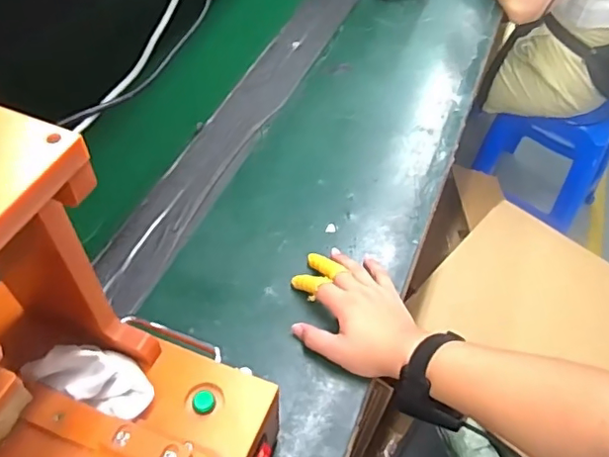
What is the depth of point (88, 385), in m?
0.390
